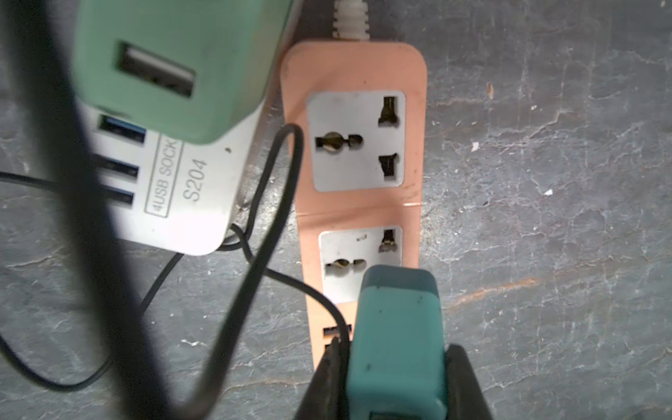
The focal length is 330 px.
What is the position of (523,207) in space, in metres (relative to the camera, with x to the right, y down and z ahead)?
(0.102, -0.001, 0.162)

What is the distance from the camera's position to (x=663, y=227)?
172 millimetres

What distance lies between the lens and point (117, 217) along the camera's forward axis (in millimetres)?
124

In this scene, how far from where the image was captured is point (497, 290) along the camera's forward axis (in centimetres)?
18.5

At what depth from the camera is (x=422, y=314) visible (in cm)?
11.0

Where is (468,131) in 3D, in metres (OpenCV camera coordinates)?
(0.063, -0.035, 0.144)

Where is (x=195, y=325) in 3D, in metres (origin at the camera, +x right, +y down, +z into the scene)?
(-0.069, 0.054, 0.185)

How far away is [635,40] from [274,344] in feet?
0.766

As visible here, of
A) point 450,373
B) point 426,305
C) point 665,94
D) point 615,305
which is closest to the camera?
point 450,373

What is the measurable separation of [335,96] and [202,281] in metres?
0.113

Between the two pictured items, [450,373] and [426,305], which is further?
[426,305]

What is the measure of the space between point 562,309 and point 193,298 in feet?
0.715

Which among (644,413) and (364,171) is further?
(644,413)

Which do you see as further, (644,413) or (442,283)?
(644,413)

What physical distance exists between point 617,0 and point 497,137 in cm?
7.5

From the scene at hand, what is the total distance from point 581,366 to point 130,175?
294mm

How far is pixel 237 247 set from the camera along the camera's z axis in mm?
162

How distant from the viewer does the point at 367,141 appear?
114 mm

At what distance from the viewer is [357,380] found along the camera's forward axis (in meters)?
0.093

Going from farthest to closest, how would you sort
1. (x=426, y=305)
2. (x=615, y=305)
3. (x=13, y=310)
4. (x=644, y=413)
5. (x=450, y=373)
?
(x=644, y=413)
(x=615, y=305)
(x=13, y=310)
(x=426, y=305)
(x=450, y=373)

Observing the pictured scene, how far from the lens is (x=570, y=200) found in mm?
161

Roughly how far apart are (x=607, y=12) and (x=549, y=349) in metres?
0.197

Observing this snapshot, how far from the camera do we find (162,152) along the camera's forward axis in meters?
0.114
